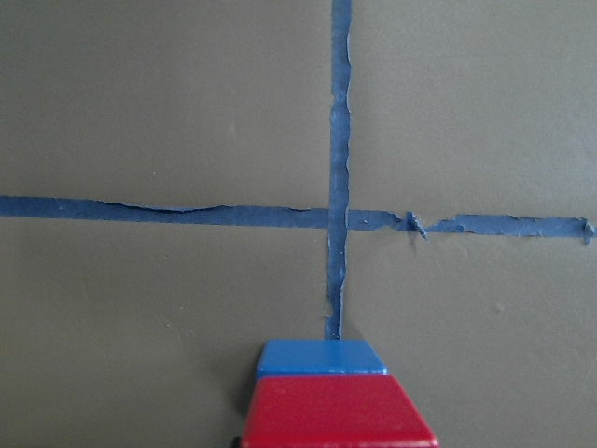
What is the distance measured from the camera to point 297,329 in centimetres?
21.0

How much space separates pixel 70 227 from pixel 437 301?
0.18 m

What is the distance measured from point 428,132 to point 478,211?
0.05m

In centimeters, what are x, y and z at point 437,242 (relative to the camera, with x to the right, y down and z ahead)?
(6.8, 0.8, 21.4)

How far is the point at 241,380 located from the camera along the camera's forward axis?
208mm

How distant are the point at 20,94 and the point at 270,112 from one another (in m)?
0.12

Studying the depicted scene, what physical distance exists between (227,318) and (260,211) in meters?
0.05

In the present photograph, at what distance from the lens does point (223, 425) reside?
20.7cm

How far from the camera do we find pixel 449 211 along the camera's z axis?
21.4cm

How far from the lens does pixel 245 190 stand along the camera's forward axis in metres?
0.21

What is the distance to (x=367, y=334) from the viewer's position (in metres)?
0.21

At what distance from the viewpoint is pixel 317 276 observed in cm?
21.1

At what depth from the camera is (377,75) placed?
0.709 feet

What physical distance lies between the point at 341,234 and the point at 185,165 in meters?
0.08

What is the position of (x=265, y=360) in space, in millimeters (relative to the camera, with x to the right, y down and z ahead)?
(-13, 53, 172)

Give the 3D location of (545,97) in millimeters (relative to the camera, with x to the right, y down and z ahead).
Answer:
(124, -65, 218)

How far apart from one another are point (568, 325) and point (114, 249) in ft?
0.74

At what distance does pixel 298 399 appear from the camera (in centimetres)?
13.5
